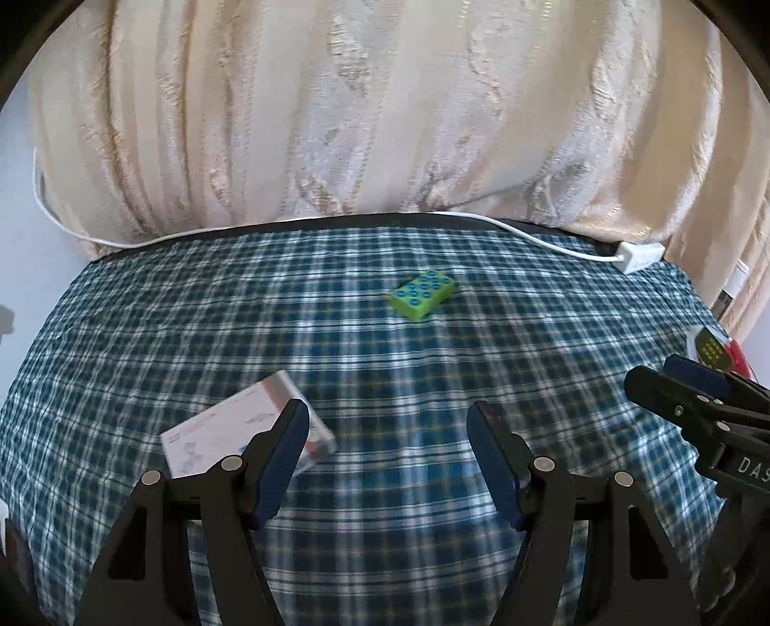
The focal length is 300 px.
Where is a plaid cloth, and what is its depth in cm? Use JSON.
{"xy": [391, 531], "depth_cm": 13.5}
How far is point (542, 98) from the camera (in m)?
0.246
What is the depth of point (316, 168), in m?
0.341
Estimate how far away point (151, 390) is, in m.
0.187
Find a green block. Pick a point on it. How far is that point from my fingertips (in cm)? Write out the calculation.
Where the fingertips would meet: at (385, 403), depth ≈ 13.1 cm
Green block: at (415, 298), depth ≈ 25.4 cm
Forward = object depth − fingertip depth = 25.4 − 13.1 = 12.3 cm
Right of the fingertips ≈ 2.6 cm
Down from the fingertips ≈ -5.8 cm
Straight-line distance = √(forward² + right² + down²) = √(12.3² + 2.6² + (-5.8)²) = 13.8 cm
